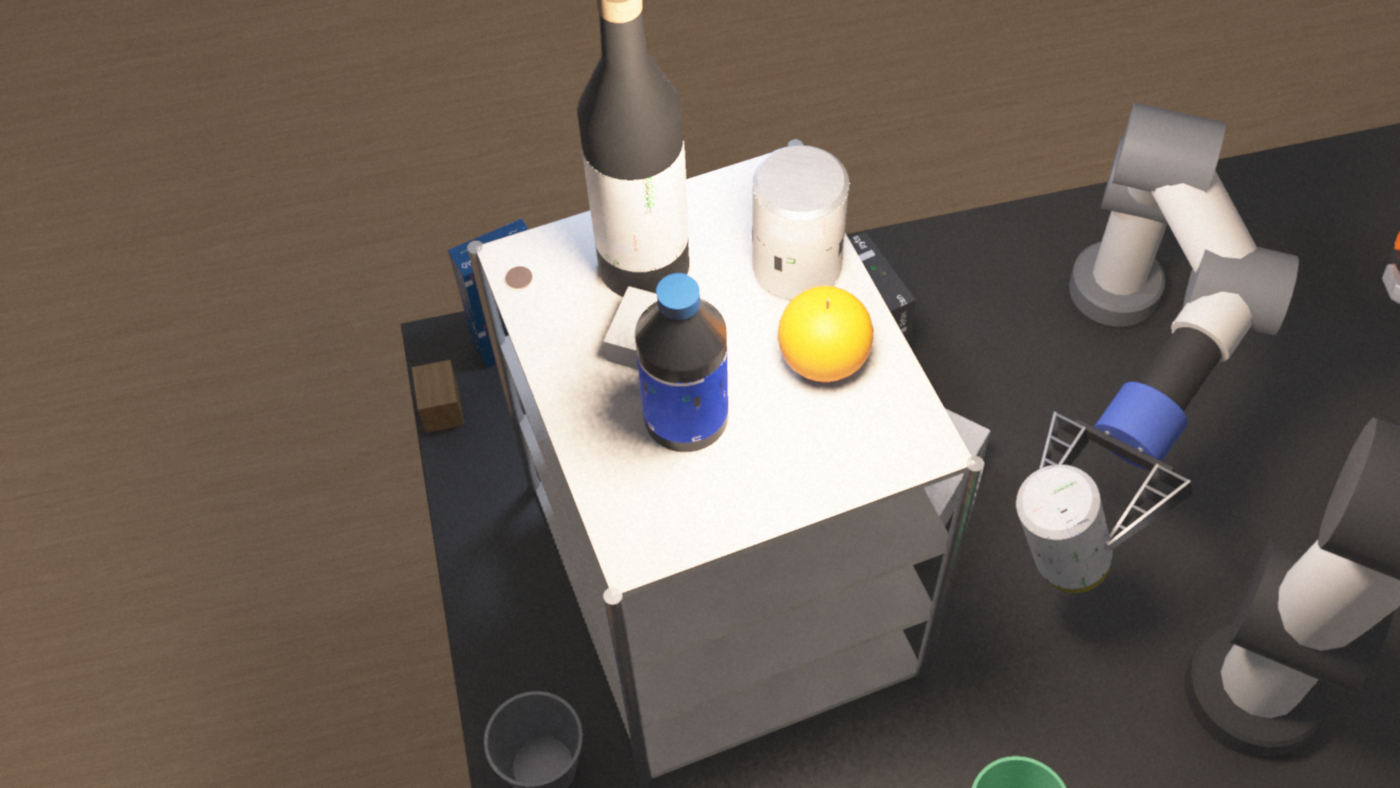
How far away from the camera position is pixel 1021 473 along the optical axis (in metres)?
1.621

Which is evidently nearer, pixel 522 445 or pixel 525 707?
pixel 525 707

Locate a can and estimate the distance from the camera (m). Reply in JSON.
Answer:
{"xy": [798, 220], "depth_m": 1.145}

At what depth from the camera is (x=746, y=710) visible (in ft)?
4.853

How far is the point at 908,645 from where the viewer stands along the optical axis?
4.956 ft

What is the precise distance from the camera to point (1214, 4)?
3.305 m

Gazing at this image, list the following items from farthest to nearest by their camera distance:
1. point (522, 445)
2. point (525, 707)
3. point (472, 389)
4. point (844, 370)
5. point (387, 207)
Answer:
1. point (387, 207)
2. point (472, 389)
3. point (522, 445)
4. point (525, 707)
5. point (844, 370)

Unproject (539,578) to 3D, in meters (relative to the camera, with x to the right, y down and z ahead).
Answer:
(-0.165, 0.190, 1.571)

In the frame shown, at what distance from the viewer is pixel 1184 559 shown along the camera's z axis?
156.3cm

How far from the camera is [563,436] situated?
46.17 inches

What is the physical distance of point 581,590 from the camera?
155.2 centimetres

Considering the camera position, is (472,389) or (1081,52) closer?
(472,389)

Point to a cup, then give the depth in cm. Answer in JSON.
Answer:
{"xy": [534, 741], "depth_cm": 147.4}

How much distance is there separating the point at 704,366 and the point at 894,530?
0.958 ft

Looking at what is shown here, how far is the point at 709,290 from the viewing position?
1243mm

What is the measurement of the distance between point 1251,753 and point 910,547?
0.445 meters

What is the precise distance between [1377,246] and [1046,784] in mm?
811

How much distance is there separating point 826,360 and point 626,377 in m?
0.163

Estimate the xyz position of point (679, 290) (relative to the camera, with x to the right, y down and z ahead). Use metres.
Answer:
(-0.014, -0.071, 1.042)
